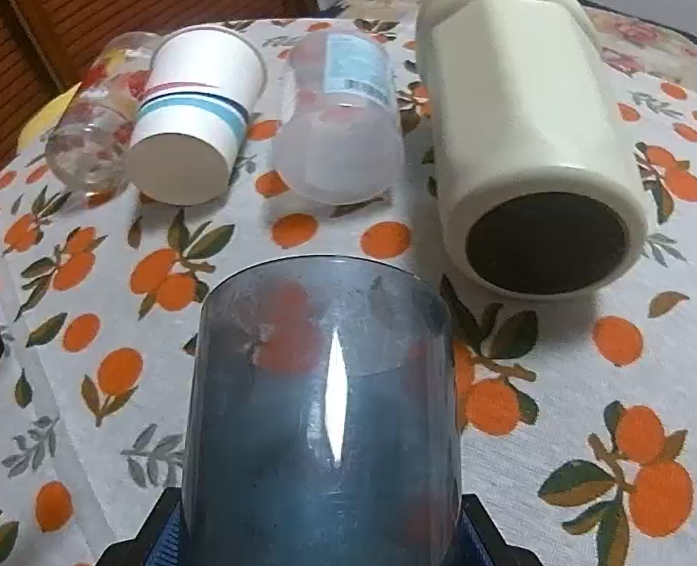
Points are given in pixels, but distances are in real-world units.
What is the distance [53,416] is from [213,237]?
108 mm

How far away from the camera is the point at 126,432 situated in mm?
163

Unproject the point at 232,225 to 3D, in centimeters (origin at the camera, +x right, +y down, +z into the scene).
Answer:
(-5.4, -2.8, 22.4)

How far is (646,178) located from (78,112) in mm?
307

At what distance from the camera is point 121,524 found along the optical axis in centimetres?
14.0

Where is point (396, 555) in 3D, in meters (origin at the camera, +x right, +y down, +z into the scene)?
(0.009, 0.049, 0.078)

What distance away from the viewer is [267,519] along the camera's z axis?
0.259 ft

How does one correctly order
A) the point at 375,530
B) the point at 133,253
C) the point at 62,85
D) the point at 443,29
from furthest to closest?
the point at 62,85 > the point at 133,253 > the point at 443,29 > the point at 375,530

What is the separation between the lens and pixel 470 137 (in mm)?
144

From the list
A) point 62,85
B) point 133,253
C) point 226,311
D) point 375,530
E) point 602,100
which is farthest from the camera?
point 62,85

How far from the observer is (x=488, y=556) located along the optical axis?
82 mm

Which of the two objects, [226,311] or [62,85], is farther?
[62,85]

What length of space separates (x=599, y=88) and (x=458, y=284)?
0.304ft

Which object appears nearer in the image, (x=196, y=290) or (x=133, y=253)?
(x=196, y=290)

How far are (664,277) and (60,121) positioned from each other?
31.9 cm

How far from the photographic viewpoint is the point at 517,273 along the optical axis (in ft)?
0.52

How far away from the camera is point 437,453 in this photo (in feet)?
0.31

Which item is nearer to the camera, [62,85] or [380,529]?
[380,529]

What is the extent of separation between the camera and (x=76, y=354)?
0.19 meters

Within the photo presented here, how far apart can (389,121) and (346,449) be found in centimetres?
14.1

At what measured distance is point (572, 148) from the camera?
0.408 feet

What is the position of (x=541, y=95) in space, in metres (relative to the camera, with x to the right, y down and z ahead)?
(0.059, -0.060, 0.136)

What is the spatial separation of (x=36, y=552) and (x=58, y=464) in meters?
0.04
